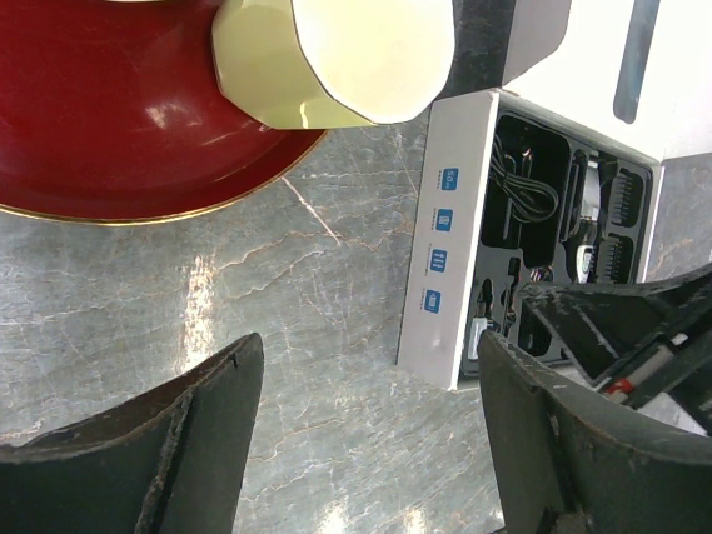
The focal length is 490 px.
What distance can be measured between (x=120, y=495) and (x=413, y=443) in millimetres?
374

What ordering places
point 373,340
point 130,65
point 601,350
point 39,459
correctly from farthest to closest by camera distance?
point 373,340, point 601,350, point 130,65, point 39,459

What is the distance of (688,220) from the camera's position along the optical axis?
2.230 ft

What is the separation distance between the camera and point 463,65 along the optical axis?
382 millimetres

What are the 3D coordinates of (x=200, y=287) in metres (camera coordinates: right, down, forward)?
(-0.090, 0.012, 0.287)

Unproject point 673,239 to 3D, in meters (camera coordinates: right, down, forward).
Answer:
(0.441, -0.038, 0.660)

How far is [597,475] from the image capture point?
67mm

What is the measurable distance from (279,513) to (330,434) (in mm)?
64

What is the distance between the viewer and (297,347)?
331 mm

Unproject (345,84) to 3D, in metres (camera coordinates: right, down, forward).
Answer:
(-0.004, -0.069, 0.188)

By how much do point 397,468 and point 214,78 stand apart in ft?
1.053

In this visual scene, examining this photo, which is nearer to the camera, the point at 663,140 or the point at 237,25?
the point at 237,25

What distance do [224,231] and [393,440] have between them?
0.221 m

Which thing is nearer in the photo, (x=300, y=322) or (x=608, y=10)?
(x=300, y=322)

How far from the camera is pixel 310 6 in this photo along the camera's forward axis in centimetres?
17.6

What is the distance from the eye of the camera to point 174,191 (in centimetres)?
26.2

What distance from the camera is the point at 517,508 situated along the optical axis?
0.105 m

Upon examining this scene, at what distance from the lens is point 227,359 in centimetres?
11.5

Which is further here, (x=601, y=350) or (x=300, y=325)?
(x=300, y=325)

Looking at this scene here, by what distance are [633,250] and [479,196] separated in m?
0.250

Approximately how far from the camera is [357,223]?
34.5cm

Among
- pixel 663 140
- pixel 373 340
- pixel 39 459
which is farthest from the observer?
pixel 663 140

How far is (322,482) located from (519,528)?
11.14 inches
